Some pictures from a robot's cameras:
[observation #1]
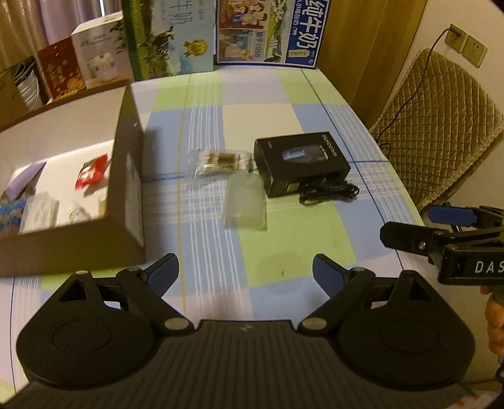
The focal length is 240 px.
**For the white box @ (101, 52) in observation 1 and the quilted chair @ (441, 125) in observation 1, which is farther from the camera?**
quilted chair

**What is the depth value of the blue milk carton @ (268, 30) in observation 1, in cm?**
46.6

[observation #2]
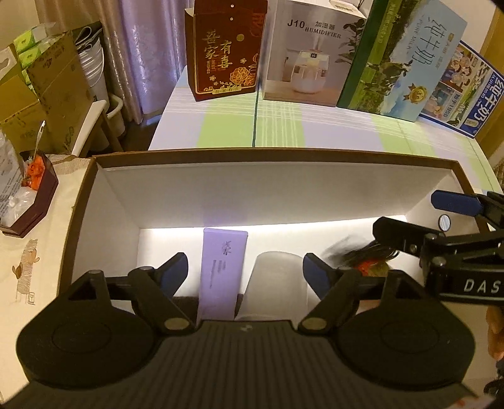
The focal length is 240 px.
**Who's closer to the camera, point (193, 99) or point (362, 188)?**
point (362, 188)

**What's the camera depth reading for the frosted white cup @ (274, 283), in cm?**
21.0

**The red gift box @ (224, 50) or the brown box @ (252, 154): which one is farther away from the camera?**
red gift box

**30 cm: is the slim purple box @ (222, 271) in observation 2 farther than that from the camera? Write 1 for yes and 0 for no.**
0

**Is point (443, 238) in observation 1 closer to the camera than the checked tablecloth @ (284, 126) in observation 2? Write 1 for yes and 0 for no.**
1

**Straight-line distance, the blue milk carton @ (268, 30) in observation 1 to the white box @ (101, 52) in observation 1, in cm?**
40.4

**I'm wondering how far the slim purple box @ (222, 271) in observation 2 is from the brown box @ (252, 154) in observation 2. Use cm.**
9.9

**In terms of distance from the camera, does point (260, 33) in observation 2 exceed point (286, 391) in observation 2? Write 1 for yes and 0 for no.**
1

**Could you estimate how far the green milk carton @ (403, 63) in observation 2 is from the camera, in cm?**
27.5

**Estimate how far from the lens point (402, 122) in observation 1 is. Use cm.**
70.1

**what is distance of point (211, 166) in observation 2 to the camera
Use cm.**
15.7

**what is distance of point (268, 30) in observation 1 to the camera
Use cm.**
46.6

